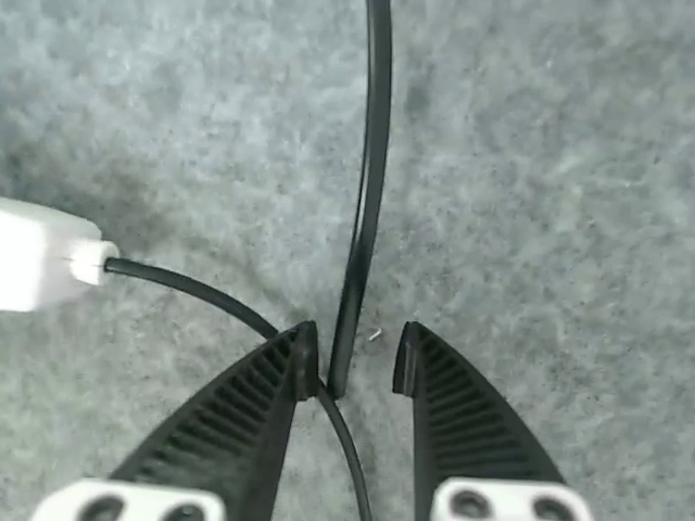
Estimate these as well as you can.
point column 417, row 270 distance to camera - 13.0 cm.
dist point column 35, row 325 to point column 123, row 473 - 7.3 cm.
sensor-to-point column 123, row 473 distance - 7.8 cm.
